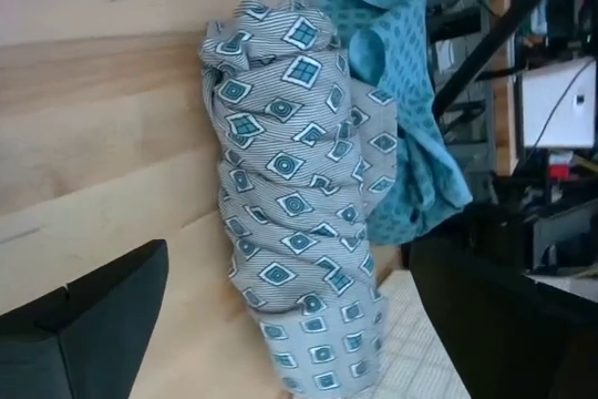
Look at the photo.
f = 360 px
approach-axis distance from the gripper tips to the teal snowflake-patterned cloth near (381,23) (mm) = 205
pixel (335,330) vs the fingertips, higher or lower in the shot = lower
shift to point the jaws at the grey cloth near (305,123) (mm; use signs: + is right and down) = +13, -23
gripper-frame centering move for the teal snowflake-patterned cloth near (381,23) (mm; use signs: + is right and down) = +77, -85
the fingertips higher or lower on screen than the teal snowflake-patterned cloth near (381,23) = lower
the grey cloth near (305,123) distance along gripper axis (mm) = 119
